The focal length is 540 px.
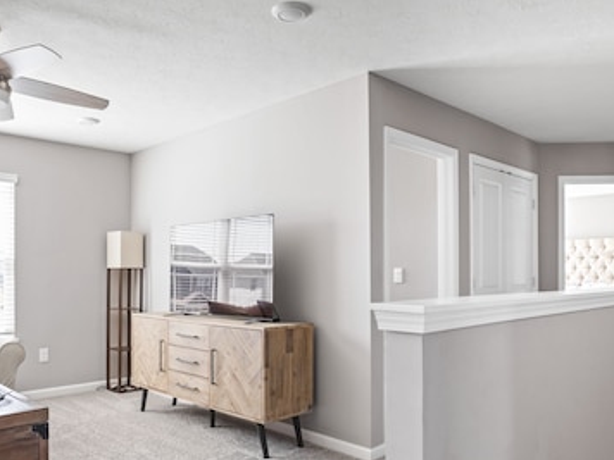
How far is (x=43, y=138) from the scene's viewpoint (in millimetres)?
5022

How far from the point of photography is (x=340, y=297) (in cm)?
363

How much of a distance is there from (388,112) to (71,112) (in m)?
2.46

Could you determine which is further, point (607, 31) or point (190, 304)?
point (190, 304)

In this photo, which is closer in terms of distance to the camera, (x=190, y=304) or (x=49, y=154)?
(x=190, y=304)

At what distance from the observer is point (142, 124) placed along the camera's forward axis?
4.66 m

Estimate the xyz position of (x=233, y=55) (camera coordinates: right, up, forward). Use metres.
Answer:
(-0.44, 1.01, 3.25)

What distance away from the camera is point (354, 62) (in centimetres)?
341

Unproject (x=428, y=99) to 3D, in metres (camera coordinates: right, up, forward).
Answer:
(0.88, 0.94, 4.13)

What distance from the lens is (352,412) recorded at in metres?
3.46

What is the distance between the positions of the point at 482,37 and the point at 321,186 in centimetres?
132

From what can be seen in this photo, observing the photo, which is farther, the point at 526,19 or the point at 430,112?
the point at 430,112

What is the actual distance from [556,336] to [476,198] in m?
2.58

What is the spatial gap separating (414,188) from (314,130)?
5.08ft

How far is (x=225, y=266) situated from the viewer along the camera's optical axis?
3947 millimetres

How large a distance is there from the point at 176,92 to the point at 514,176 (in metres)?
3.18

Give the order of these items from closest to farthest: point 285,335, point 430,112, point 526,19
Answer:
point 526,19 < point 285,335 < point 430,112

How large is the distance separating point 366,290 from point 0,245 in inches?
134

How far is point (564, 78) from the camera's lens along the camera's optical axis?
3809mm

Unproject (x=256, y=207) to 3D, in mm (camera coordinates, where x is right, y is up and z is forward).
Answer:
(-407, 164, 4240)

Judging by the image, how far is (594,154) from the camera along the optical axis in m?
5.68

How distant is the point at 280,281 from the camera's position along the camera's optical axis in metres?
4.02

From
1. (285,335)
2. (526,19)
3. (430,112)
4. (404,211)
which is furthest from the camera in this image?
(404,211)
